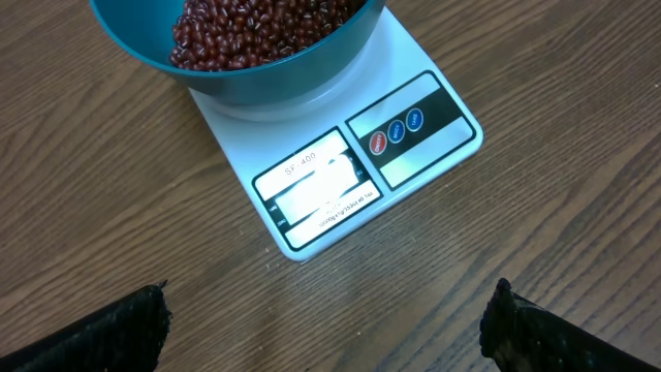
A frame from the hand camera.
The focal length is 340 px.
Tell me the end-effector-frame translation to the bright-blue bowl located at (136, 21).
left by 112 mm, then up by 74 mm, then forward by 142 mm
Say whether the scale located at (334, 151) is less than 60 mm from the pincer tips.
no
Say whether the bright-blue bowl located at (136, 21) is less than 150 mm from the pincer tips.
no
